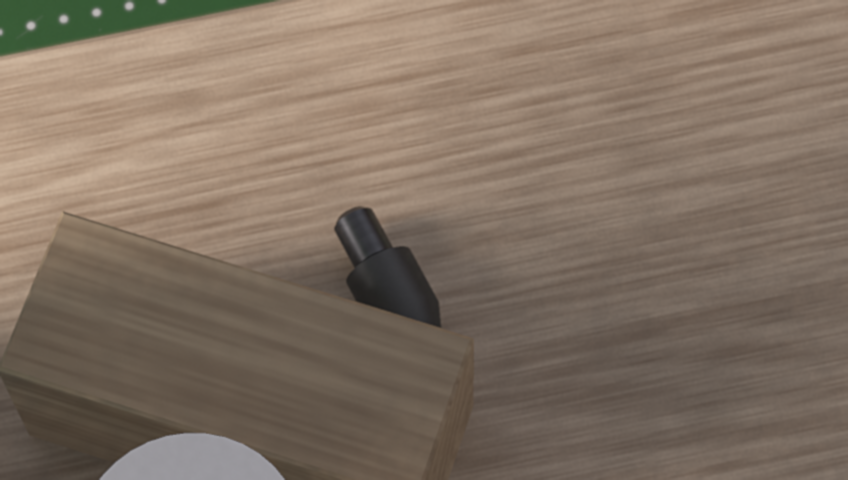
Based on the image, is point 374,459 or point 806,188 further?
point 806,188

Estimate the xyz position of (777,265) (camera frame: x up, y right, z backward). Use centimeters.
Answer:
(-0.6, 8.0, -62.4)

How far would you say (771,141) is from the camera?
2.084ft

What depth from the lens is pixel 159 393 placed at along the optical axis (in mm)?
566

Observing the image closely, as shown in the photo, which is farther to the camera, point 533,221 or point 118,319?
point 533,221

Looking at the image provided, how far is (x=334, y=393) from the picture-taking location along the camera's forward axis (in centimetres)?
56.5

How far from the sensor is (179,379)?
22.31 inches

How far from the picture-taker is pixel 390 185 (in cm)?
63.2

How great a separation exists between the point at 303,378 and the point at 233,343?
16 millimetres

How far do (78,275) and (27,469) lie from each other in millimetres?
57

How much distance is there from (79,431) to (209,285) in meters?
0.047

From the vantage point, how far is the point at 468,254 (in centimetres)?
62.6

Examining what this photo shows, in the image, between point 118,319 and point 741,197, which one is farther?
point 741,197

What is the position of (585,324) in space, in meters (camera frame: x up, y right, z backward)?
(-0.019, 0.036, -0.620)

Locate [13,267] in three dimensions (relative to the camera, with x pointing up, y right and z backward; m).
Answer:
(-0.006, -0.093, -0.626)

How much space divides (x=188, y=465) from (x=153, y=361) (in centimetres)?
20.2

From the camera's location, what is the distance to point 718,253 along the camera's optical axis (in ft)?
2.052

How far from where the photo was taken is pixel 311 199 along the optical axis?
63.1 centimetres

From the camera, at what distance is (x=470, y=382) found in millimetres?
590

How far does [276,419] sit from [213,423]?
13 mm
